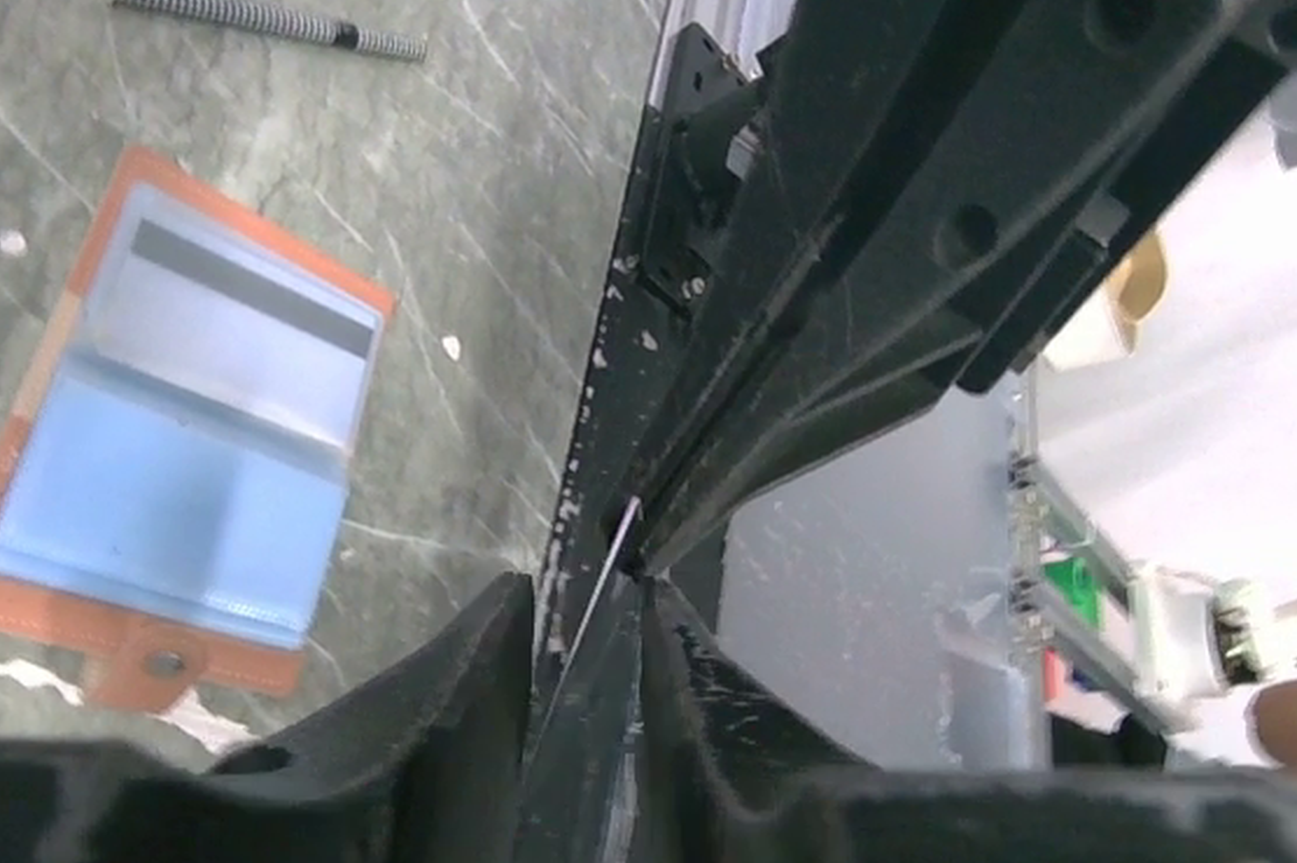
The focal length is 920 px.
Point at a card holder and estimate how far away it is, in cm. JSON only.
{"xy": [150, 528], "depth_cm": 27.2}
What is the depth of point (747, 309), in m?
0.149
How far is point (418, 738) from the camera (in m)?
0.083
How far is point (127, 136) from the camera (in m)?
0.300
